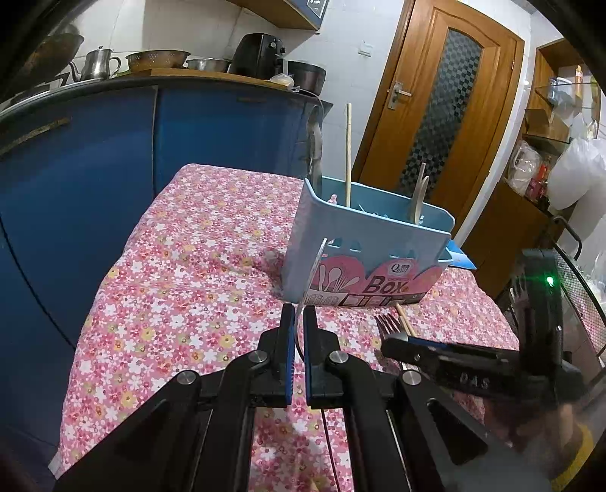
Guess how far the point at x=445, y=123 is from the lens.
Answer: about 105.5 cm
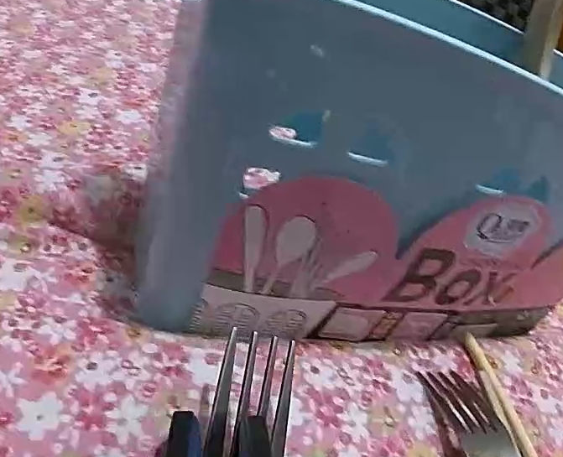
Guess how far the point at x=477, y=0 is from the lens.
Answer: about 122.8 cm
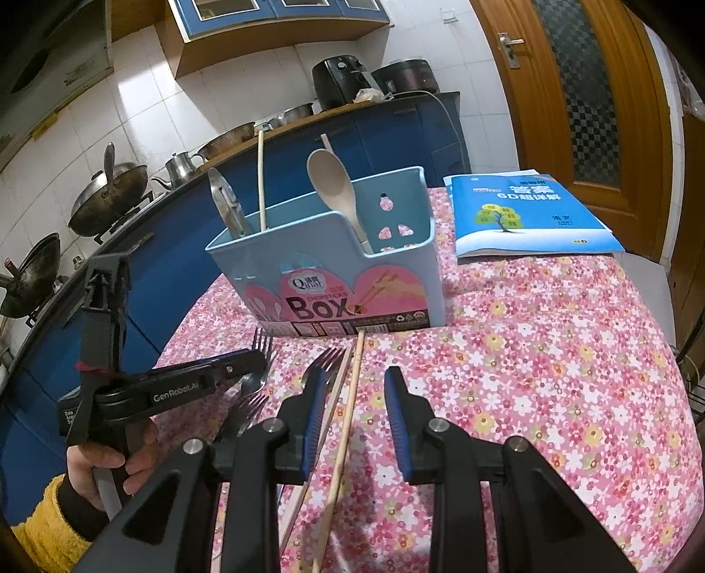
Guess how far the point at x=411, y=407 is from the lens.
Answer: about 9.1 cm
